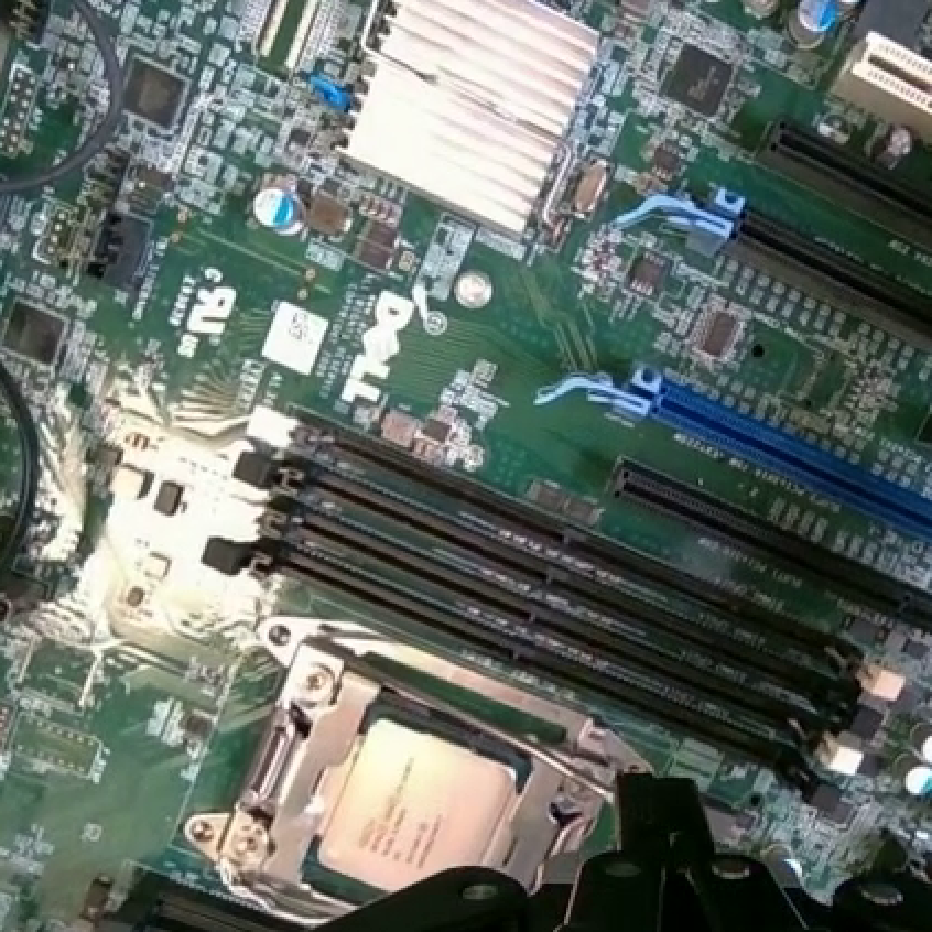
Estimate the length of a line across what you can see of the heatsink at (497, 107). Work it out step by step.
Real span ≈ 4.1 cm
Edges: (377, 59), (566, 135)
Apparent span = sqrt((566 - 377)^2 + (135 - 59)^2) = 204 px
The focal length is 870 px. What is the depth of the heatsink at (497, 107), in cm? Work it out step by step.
Distance from the camera = focal length * real span / apparent span = 870 * 4.1 / 204 = 17.5 cm
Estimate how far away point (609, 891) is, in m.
0.099
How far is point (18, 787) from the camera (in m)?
0.212
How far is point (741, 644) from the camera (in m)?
0.211
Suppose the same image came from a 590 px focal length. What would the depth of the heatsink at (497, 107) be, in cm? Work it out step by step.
Distance from the camera = focal length * real span / apparent span = 590 * 4.1 / 204 = 11.9 cm
